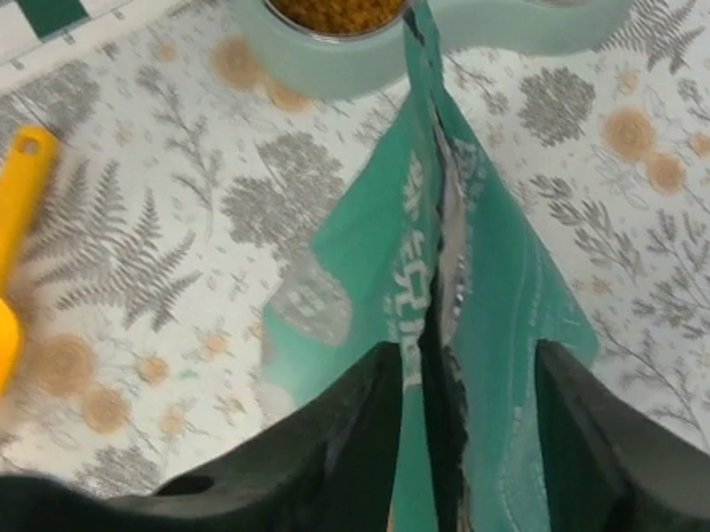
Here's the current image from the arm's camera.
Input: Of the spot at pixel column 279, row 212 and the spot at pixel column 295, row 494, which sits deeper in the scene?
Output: The spot at pixel column 279, row 212 is farther.
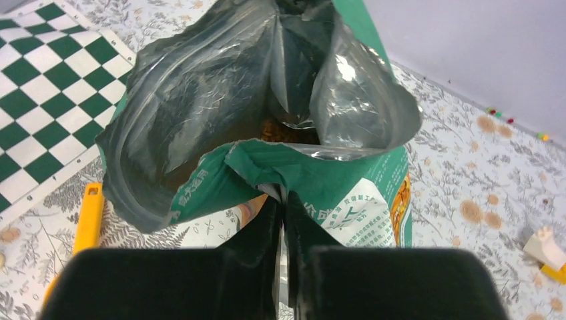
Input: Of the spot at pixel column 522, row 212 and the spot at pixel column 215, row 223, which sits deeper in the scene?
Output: The spot at pixel column 522, row 212 is farther.
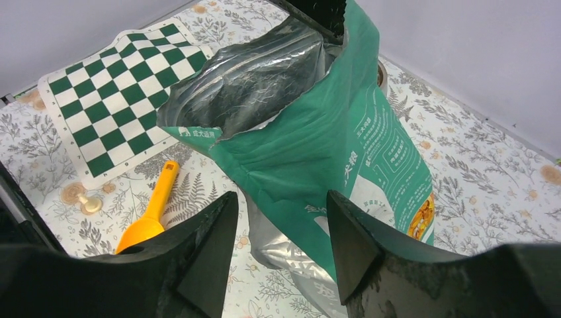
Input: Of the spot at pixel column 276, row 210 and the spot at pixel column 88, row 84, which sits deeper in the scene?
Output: The spot at pixel column 88, row 84 is farther.
